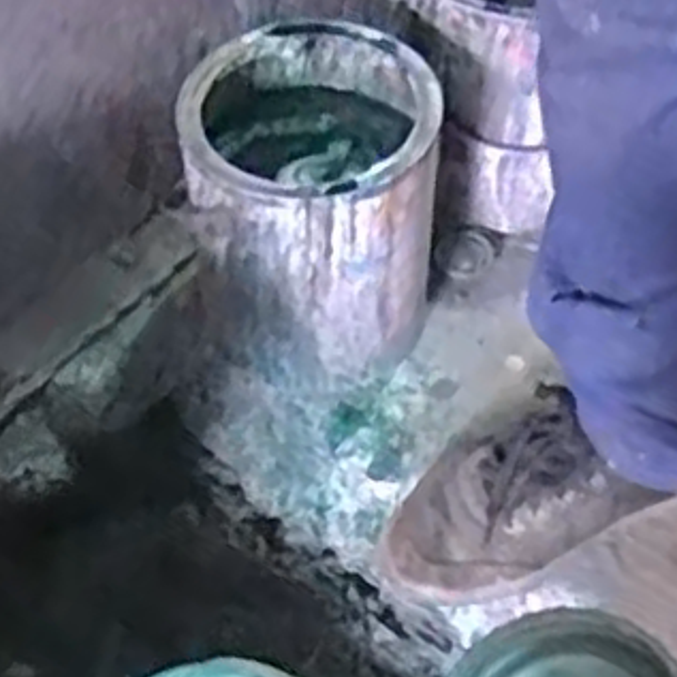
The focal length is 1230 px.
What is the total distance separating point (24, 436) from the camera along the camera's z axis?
903 mm

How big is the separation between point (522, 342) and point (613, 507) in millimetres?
183

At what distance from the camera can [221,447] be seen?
3.239 ft

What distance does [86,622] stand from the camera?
3.435ft

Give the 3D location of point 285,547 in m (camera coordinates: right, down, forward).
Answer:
(-0.046, 0.182, 1.059)

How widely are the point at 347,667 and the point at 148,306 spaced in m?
0.332

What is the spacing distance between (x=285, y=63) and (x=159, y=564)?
449mm

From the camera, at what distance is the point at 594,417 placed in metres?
0.753

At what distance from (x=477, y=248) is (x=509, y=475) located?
0.249 meters

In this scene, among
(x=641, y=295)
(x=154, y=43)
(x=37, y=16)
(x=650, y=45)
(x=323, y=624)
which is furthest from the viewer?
(x=323, y=624)

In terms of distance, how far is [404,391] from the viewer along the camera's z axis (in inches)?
35.47

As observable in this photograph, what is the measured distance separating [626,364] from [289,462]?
325mm

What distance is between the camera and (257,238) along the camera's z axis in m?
0.770

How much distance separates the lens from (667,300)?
0.675m

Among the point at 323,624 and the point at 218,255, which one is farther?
the point at 323,624

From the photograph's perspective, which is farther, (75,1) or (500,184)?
(500,184)

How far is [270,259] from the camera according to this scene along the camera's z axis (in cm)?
78.2

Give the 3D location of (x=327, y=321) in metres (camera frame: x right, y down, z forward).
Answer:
(-0.007, -0.011, 0.830)

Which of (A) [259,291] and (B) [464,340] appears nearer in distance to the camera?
(A) [259,291]

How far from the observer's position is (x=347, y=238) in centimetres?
77.3

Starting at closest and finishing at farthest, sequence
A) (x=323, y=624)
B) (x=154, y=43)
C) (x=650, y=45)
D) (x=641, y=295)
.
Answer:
1. (x=650, y=45)
2. (x=641, y=295)
3. (x=154, y=43)
4. (x=323, y=624)

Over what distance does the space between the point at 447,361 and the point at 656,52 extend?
0.385 m

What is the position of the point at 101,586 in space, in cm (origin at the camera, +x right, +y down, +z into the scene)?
(-20.7, 21.6, 105.4)
